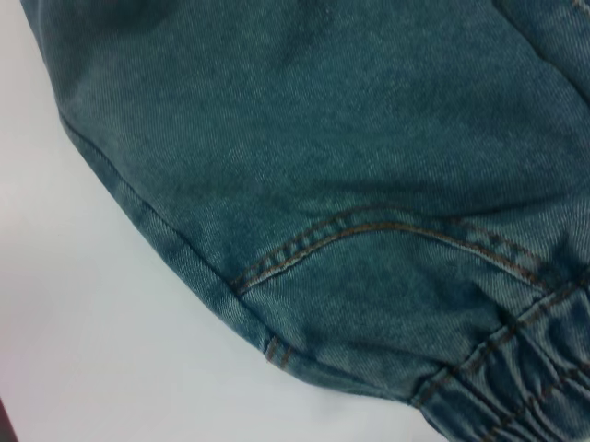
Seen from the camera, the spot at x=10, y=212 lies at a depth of 0.270 meters.
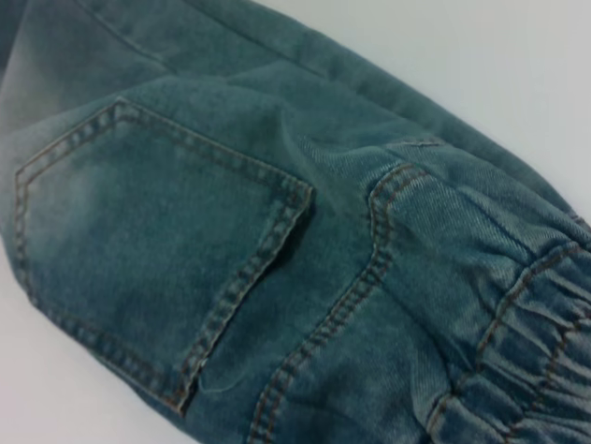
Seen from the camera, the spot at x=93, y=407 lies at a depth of 0.256 meters.
